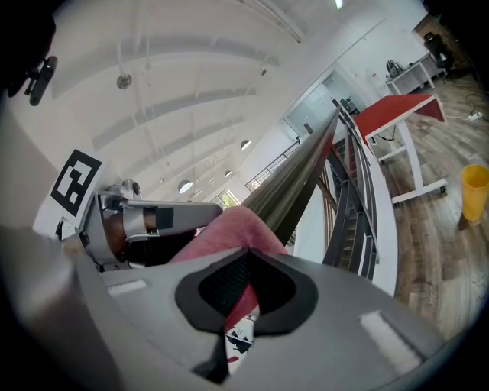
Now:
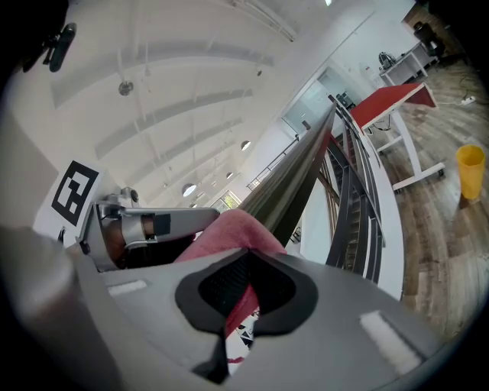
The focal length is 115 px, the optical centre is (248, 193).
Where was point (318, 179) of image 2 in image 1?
[317, 185]
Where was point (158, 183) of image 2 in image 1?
[155, 178]
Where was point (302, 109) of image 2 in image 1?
[305, 112]
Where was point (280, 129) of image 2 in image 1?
[282, 130]
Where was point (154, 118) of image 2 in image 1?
[154, 112]
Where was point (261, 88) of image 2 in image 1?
[265, 87]
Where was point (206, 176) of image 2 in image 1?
[205, 173]
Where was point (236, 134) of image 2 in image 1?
[237, 133]
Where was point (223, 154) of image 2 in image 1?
[222, 152]
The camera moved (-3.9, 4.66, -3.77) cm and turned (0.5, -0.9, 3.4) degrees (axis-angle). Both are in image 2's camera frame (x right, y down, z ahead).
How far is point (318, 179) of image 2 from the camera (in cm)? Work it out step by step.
Match in image 1: (317, 185)
Lens distortion: too large to triangulate
Depth by eye ≈ 252.5 cm
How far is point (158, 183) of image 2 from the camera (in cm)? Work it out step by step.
Match in image 1: (155, 178)
Lens distortion: too large to triangulate
Depth by eye ≈ 327.2 cm
